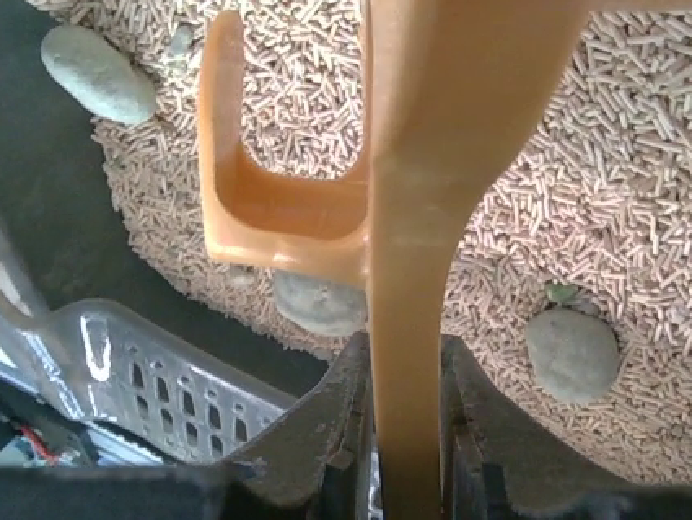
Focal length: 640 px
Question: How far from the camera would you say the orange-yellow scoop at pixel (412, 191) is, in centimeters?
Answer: 8.1cm.

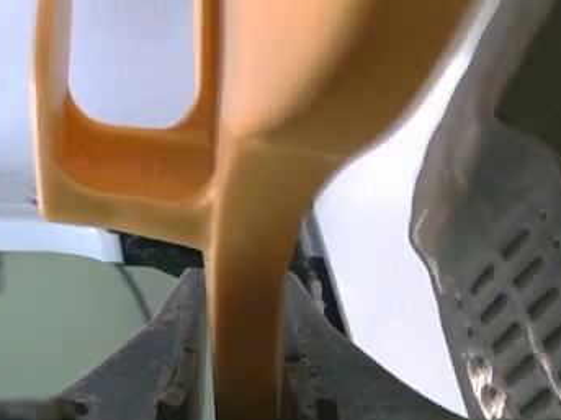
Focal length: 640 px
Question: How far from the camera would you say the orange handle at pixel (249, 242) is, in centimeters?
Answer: 7.8cm.

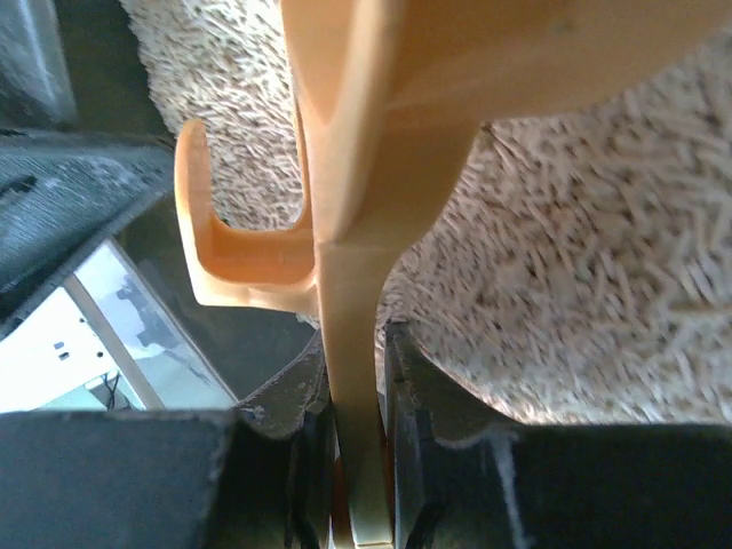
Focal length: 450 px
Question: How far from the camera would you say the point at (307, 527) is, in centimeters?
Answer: 6.4cm.

